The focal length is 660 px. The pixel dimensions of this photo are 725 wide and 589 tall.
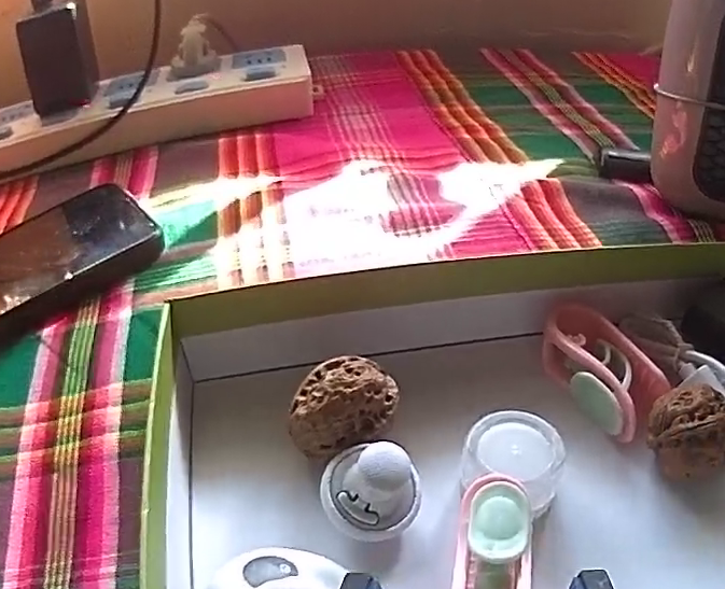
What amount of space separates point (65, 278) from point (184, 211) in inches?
2.75

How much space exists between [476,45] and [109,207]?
1.084 ft

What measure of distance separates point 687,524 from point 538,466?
50 mm

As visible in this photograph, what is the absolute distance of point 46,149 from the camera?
1.174 feet

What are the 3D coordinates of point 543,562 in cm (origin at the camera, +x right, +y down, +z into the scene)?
(4.6, 6.9, 15.7)

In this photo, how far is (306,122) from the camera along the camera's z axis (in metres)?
0.38

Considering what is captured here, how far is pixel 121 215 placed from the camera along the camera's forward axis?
0.29 m

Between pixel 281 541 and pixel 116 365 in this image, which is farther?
pixel 116 365

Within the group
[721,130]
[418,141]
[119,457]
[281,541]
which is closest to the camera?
[281,541]

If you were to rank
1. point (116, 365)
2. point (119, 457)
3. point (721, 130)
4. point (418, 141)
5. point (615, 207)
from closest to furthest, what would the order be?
point (119, 457)
point (116, 365)
point (721, 130)
point (615, 207)
point (418, 141)

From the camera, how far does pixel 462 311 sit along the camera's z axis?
0.697ft

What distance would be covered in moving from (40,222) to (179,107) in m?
0.11

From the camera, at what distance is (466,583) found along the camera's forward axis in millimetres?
135

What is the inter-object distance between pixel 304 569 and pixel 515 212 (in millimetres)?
196

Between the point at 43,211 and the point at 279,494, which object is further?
the point at 43,211

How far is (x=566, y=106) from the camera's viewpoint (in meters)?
0.40

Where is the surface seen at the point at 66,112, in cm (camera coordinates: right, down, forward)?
(-18.2, -11.6, 36.8)

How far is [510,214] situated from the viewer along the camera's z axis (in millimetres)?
288

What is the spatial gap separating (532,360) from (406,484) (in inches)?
3.27

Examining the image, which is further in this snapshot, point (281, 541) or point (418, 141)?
point (418, 141)

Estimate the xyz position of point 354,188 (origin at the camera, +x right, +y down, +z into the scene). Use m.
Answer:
(-0.004, -0.049, 0.309)

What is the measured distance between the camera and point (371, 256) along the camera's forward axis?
26.6cm

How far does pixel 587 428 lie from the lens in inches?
7.50
